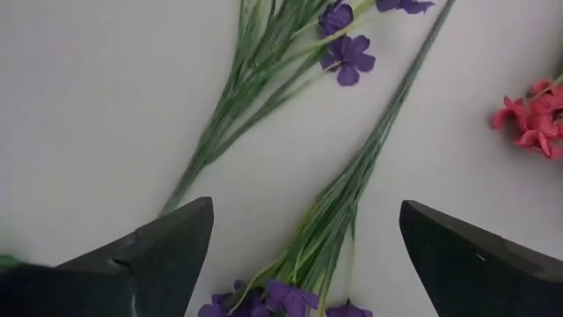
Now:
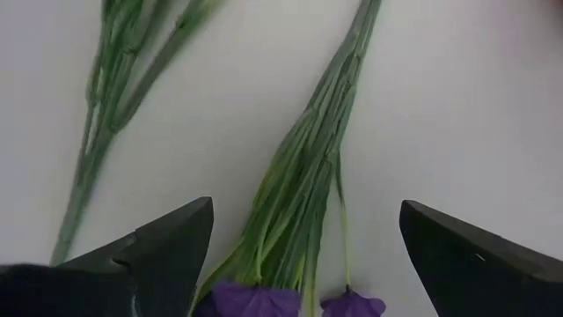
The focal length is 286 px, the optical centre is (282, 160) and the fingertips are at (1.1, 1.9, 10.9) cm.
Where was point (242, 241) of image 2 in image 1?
[285, 253]
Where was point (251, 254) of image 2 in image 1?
[291, 262]
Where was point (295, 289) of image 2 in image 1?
[314, 293]
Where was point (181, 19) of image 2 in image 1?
[269, 100]
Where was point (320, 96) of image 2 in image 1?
[352, 167]
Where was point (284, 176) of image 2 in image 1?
[320, 215]
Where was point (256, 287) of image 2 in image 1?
[292, 286]
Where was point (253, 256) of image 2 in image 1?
[293, 264]
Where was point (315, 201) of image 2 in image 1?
[337, 235]
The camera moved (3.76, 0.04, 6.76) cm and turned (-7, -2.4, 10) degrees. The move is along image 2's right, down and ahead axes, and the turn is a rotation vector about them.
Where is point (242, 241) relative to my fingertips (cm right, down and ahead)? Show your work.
In image 1: (285, 253)
Lens distortion: small
Without the rotation = (285, 253) rotated by (7, 2.4, -10) degrees = (309, 213)
Parallax in x = 309 - 242 = 67 px
Pixels from centre = 309 - 282 = 27 px
Depth = (focal length · move right - pixels from centre · move ahead) / parallax = (286 · 3.76 - 27 · 6.76) / 67 = (1075.36 - 182.52) / 67 = 892.84 / 67 = 13.3 cm
Right of the camera = (x - centre x) · depth / focal length = (242 - 282) · 13.3 / 286 = -1.9 cm
Down from the camera = (y - centre y) · depth / focal length = (241 - 160) · 13.3 / 286 = 3.8 cm
From the fingertips = (right, down, depth) - fingertips = (-1.9, 3.8, 13.3) - (1.1, 1.9, 10.9) = (-3.0, 1.9, 2.4) cm
Between the fingers? no
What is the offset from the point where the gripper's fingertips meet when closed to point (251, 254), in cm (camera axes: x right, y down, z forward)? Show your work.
In image 1: (291, 262)
Lens distortion: small
Without the rotation = (291, 262) rotated by (7, 2.4, -10) degrees = (317, 221)
Parallax in x = 317 - 251 = 66 px
Pixels from centre = 317 - 282 = 35 px
Depth = (focal length · move right - pixels from centre · move ahead) / parallax = (286 · 3.76 - 35 · 6.76) / 66 = (1075.36 - 236.6) / 66 = 838.76 / 66 = 12.7 cm
Right of the camera = (x - centre x) · depth / focal length = (251 - 282) · 12.7 / 286 = -1.4 cm
Down from the camera = (y - centre y) · depth / focal length = (254 - 160) · 12.7 / 286 = 4.2 cm
From the fingertips = (right, down, depth) - fingertips = (-1.4, 4.2, 12.7) - (1.1, 1.9, 10.9) = (-2.5, 2.3, 1.8) cm
Between the fingers? no
